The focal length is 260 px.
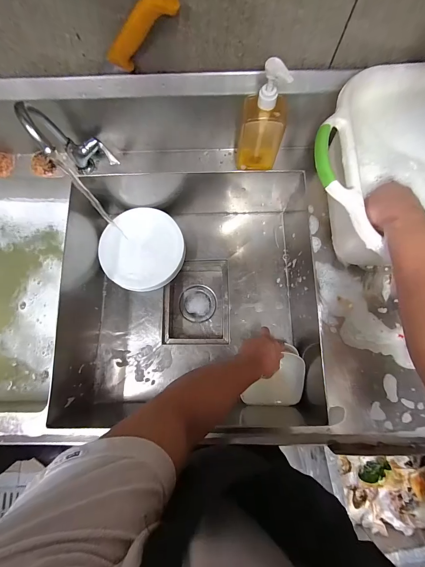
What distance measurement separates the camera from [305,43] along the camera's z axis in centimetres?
43.3

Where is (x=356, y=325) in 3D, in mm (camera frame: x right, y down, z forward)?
(292, 86, 532)

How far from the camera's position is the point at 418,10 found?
1.296ft

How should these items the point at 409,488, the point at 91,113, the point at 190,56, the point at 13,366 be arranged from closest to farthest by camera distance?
the point at 190,56, the point at 91,113, the point at 13,366, the point at 409,488

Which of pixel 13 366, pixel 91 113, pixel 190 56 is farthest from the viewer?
pixel 13 366

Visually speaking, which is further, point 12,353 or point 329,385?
point 12,353

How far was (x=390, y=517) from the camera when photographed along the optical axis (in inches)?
27.87

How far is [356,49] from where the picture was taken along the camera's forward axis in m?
0.441

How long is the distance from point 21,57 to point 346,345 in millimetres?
781

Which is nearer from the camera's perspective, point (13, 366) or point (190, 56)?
point (190, 56)

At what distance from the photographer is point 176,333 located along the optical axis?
80.5 cm

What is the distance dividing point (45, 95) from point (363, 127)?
1.884ft

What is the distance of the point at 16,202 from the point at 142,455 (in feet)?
2.481

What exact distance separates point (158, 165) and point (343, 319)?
0.546m

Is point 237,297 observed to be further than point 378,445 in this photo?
Yes

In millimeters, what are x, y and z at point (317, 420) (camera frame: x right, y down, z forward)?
(238, 310, 596)

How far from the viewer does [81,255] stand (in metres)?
0.649

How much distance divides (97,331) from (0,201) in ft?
1.437

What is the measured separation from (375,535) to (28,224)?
1253 millimetres

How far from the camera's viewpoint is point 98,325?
2.406 ft

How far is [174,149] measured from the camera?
62.2 centimetres

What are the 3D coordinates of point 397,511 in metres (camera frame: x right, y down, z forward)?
(0.499, 0.614, 0.711)

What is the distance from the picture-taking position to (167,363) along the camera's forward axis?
71.9cm
